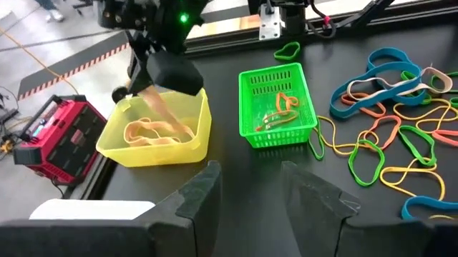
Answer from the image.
Query: Lateral offset direction of the yellow basket near (188,106) relative to the TCP: left or right? Answer in a sentence.
Result: To grasp the yellow basket near (188,106), the jaws have to slide left.
Query: Is the green basket near (266,81) on the gripper's right or left side? Answer in a sentence.
Result: The green basket near (266,81) is positioned to the gripper's right.
Query: What's the z-distance of the green basket near (266,81) from the camera? Answer in a sentence.
Result: The z-distance from the camera to the green basket near (266,81) is 44.5 cm.
